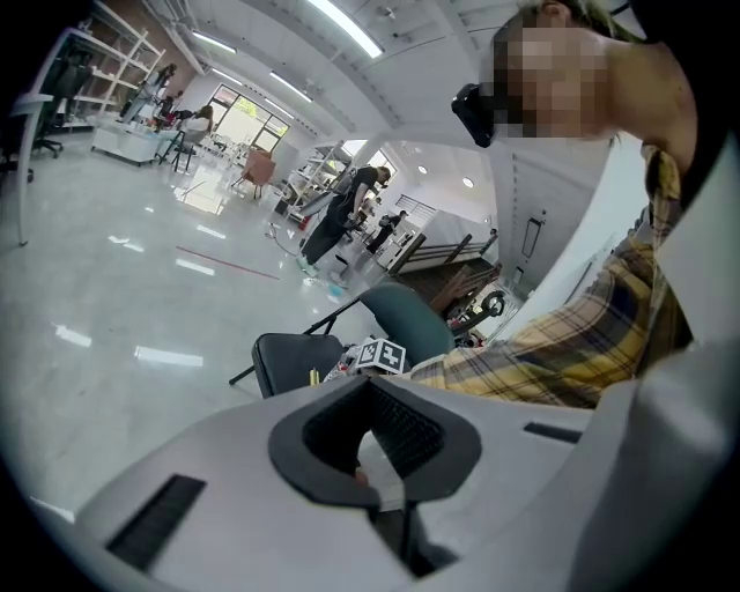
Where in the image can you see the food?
Not visible
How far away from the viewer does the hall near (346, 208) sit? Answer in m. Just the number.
1.83
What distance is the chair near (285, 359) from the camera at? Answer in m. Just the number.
0.50
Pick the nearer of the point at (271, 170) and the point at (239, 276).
point at (239, 276)
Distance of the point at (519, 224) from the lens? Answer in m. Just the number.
2.51
